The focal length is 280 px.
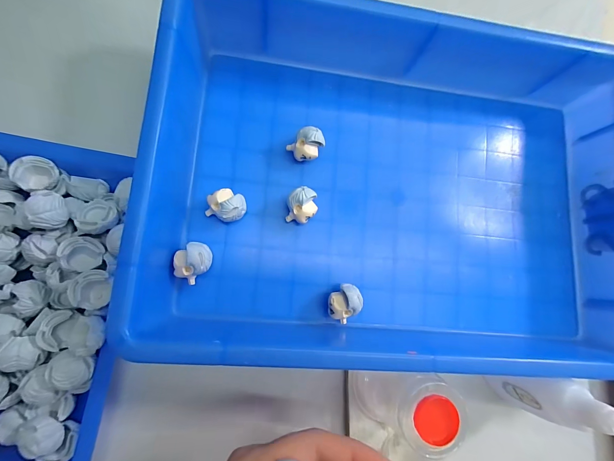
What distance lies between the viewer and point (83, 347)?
16.8 centimetres

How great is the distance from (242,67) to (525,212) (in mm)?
287

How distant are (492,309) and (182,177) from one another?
0.27 meters

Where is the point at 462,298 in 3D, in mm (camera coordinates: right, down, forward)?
(131, 57, 236)

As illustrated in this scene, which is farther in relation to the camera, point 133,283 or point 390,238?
point 390,238

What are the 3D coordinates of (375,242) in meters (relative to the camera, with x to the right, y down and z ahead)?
(0.058, 0.010, 0.235)

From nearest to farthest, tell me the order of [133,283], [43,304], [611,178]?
1. [133,283]
2. [43,304]
3. [611,178]

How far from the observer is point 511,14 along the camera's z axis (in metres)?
0.29

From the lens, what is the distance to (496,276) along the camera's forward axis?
0.792 ft

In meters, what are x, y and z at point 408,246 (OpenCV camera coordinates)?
(0.086, 0.014, 0.238)

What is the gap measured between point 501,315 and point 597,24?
33.5 centimetres

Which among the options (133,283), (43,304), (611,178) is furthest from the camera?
(611,178)

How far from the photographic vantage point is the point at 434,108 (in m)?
0.26

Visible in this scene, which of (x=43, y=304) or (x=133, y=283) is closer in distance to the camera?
(x=133, y=283)

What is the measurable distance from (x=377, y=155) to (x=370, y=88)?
64 millimetres

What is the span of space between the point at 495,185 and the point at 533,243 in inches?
2.49

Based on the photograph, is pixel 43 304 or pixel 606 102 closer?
pixel 43 304

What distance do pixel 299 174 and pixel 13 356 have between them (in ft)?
0.71

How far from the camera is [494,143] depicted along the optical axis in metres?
0.26

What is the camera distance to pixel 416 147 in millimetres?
250

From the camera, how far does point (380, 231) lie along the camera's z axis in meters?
0.24

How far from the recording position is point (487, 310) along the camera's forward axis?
236 millimetres

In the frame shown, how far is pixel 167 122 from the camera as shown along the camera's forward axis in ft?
0.58
